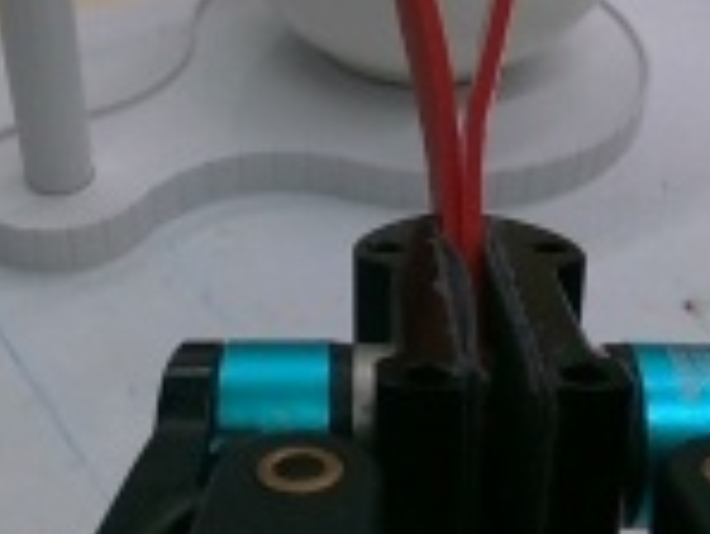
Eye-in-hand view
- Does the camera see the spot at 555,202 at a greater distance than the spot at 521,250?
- Yes
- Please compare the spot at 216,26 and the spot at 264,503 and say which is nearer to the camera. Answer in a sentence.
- That would be the spot at 264,503.
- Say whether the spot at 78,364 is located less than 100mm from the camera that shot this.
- No
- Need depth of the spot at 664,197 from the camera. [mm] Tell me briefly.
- 341mm or so.
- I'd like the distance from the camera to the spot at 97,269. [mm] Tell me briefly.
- 297mm or so.
